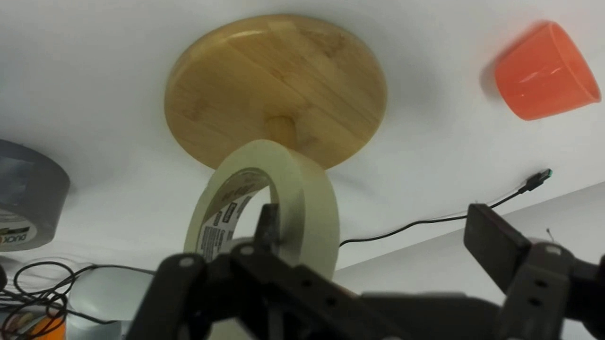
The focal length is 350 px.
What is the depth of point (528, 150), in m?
0.383
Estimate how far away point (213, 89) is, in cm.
22.2
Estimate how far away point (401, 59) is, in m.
0.250
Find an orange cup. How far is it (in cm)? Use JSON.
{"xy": [544, 76], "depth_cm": 22.2}
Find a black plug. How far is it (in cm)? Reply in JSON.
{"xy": [533, 181], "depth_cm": 42.9}
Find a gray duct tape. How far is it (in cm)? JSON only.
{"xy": [47, 193], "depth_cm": 27.2}
